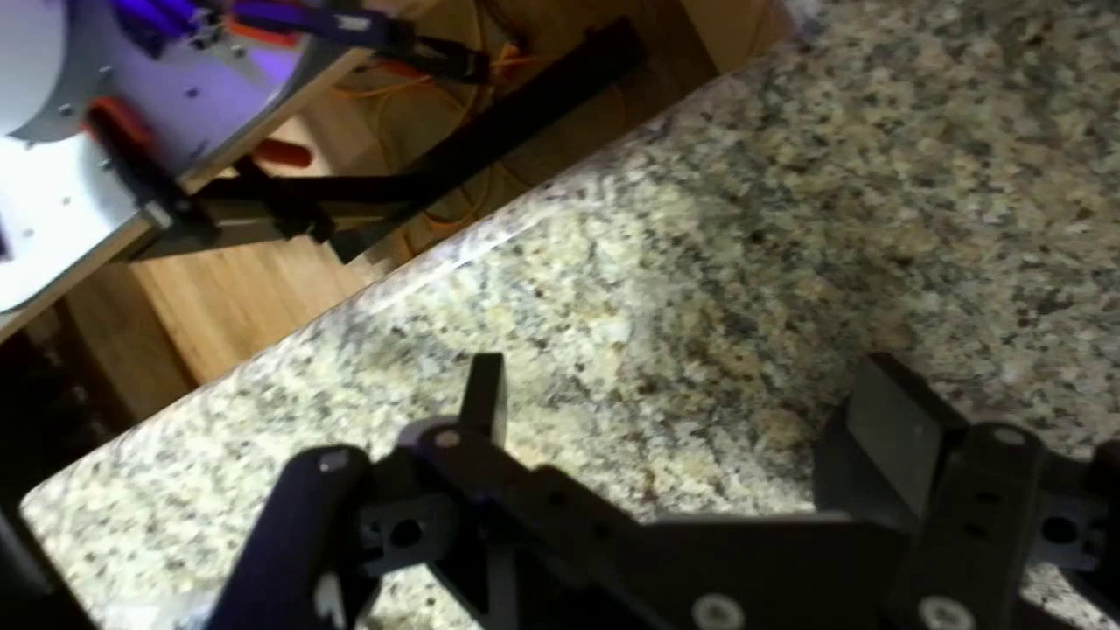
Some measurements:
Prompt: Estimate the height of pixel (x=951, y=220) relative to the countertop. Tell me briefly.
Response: It's 0.0 cm up.

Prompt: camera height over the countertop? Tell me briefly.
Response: It's 31.9 cm up.

